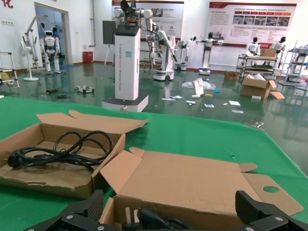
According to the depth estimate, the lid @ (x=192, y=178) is 0.4 meters from the camera.
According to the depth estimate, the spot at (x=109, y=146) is 0.5 meters from the camera.
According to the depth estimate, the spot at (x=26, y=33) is 4.9 meters from the camera.
